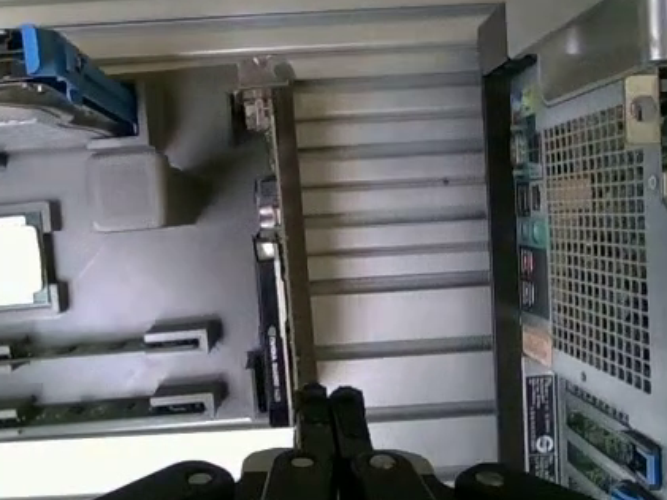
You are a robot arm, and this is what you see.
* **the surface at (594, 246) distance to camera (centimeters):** 27.8
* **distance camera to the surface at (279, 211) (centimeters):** 28.4
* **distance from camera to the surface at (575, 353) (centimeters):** 30.2
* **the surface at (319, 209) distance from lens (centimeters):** 37.0
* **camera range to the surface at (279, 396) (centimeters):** 29.2
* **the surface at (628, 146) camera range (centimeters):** 24.3
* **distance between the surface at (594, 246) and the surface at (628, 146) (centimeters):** 5.1
